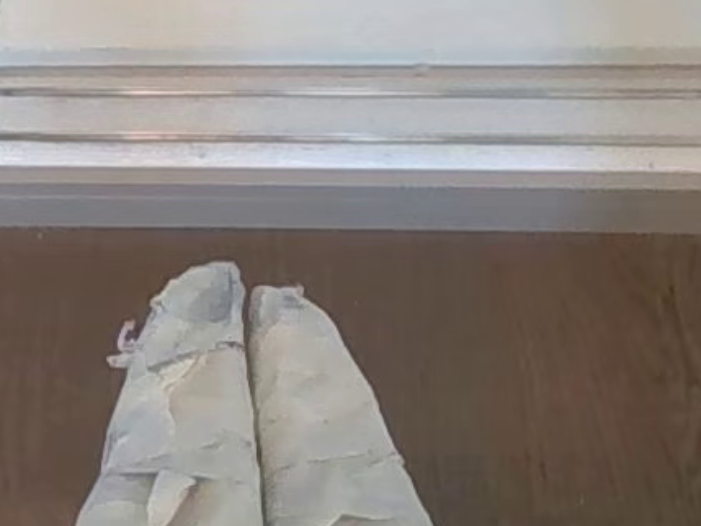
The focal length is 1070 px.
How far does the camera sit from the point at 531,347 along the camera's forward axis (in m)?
0.820

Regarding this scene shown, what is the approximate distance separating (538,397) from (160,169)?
31.9cm

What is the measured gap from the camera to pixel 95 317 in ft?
2.585

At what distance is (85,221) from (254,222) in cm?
13.2

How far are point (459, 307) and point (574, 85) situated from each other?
0.605 feet

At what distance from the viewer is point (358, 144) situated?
0.811 meters

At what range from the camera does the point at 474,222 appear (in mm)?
860

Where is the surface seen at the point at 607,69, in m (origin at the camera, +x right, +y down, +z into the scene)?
(0.184, -0.141, 0.859)

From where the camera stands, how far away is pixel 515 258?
33.69 inches

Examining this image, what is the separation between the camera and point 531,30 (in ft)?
2.851

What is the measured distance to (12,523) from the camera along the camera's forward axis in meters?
0.701

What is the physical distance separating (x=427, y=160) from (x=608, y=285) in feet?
0.558

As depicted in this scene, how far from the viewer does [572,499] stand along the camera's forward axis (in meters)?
0.763

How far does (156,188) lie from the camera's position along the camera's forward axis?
0.800 meters

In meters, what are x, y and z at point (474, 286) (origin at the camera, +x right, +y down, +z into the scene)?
(0.089, 0.020, 0.840)

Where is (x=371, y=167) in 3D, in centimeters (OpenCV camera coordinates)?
(1.2, -6.8, 80.1)

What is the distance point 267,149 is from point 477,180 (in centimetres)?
15.4
